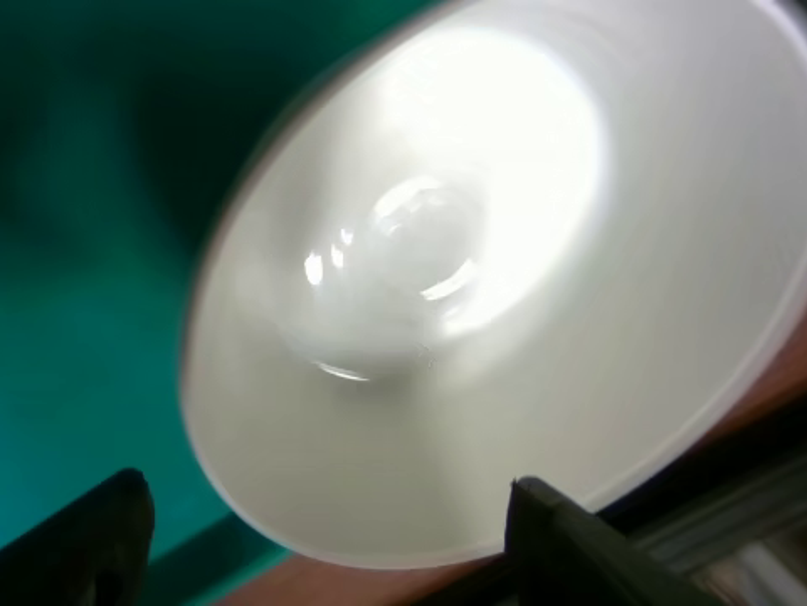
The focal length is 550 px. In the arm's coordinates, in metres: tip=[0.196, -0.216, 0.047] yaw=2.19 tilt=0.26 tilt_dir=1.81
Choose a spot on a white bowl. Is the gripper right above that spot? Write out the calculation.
White bowl: at (518, 258)
Going straight down, the gripper lands at: (284, 347)
Gap right in the image ≈ 0.063 m
Gap up in the image ≈ 0.016 m
Image right, in the arm's axes = (cos(yaw), sin(yaw)) = (cos(2.19), sin(2.19)) = (-0.580, 0.814)
Image up, in the arm's axes = (-sin(yaw), cos(yaw)) = (-0.814, -0.580)
Move = gap right * image right + gap up * image up = 0.063 * (-0.580, 0.814) + 0.016 * (-0.814, -0.580) = (-0.050, 0.042) m
Target = tip + move = (0.196, -0.216) + (-0.050, 0.042) = (0.146, -0.174) m
Distance to move = sqrt((-0.050)^2 + 0.042^2) = 0.065 m
Lined up (within 0.02 m)? 0.065 >= 0.02, so no
